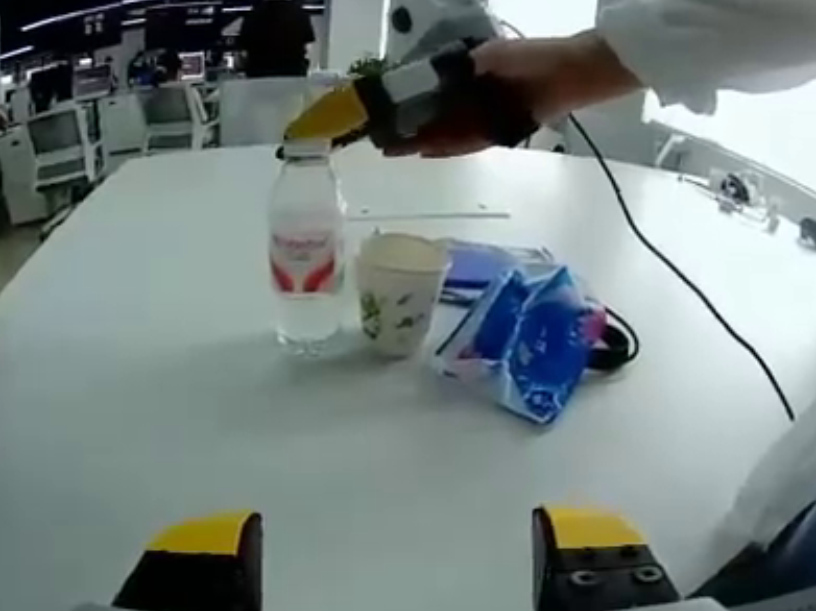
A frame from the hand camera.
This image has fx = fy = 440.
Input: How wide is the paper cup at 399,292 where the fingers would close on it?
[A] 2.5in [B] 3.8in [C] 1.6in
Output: A
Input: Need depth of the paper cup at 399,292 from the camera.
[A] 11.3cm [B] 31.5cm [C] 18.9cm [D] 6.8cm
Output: B
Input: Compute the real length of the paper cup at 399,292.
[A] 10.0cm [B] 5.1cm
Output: A
